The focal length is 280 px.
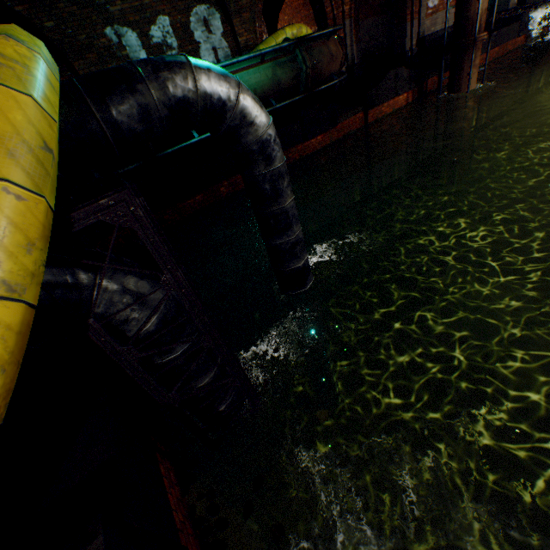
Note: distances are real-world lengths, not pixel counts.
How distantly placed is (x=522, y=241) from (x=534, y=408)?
21.5 feet

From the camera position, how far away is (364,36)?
15.6 metres

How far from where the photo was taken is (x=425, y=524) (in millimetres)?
4816

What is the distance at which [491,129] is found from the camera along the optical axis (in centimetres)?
1602

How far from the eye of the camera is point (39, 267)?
50.9 inches

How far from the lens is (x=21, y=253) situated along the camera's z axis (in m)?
1.18

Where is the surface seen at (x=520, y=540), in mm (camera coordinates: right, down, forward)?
(3879, 4191, 4348)

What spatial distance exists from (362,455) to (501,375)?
372 cm

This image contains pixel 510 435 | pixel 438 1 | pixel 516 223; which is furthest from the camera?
pixel 438 1

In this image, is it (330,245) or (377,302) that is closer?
(377,302)

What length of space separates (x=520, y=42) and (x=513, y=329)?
17.8 meters

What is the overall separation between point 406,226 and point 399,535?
10187mm

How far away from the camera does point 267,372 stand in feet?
26.2

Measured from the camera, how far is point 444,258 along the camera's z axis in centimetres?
1009

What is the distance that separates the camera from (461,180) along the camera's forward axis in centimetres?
1341

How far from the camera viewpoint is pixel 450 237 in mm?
10867

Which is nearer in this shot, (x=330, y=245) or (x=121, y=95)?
(x=121, y=95)

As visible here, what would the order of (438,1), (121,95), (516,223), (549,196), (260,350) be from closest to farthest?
(121,95) < (260,350) < (516,223) < (549,196) < (438,1)

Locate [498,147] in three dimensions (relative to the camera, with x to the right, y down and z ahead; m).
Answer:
(12.12, -6.94, 14.95)

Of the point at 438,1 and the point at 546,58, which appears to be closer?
the point at 438,1

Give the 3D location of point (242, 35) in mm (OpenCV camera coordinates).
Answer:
(-1079, -8016, 9211)

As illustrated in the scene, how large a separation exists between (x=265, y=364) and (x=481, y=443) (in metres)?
5.23

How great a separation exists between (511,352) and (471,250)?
4.61 m
